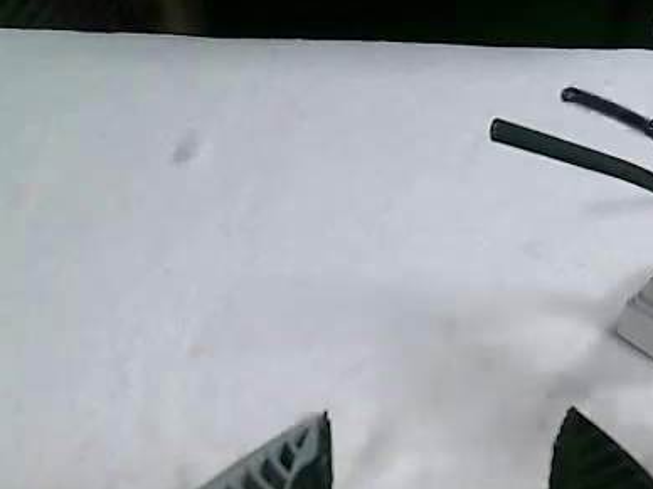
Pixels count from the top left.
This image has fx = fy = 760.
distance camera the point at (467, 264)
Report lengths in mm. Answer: Seen from the camera, the point at (467, 264) lies at a depth of 292 mm.
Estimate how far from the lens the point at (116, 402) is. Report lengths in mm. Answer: In this image, the depth of the point at (116, 402) is roughly 261 mm.
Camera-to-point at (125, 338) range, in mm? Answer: The point at (125, 338) is at a depth of 279 mm.
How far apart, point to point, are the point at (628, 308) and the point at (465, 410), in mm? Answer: The estimated distance from the point at (465, 410) to the point at (628, 308) is 71 mm.
